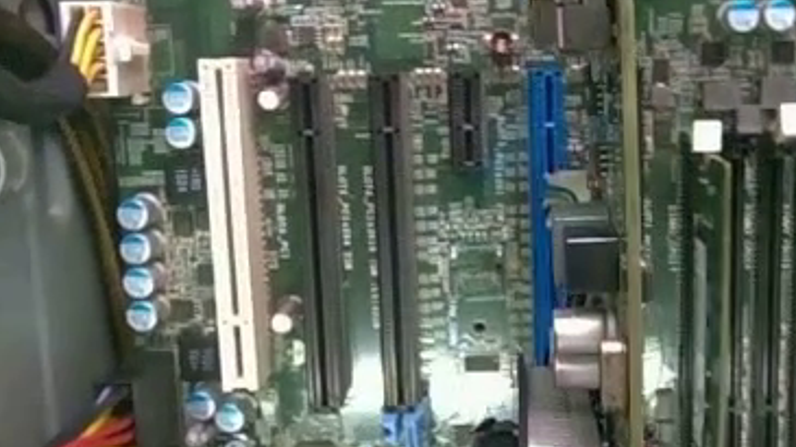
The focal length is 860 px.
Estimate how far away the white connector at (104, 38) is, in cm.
20.6
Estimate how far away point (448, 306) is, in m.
0.23
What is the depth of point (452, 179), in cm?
22.9
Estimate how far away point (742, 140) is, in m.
0.21
